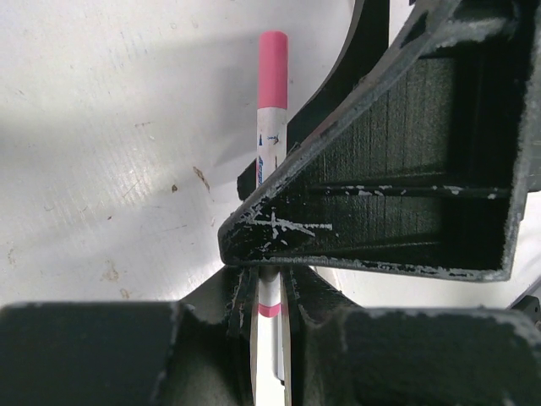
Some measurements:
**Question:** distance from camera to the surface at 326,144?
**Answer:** about 8.9 centimetres

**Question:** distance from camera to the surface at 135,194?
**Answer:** about 16.9 centimetres

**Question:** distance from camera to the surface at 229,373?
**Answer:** about 6.1 centimetres

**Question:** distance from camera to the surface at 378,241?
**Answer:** about 9.7 centimetres

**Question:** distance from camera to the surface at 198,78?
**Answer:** about 18.3 centimetres

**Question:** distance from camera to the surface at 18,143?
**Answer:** about 14.5 centimetres

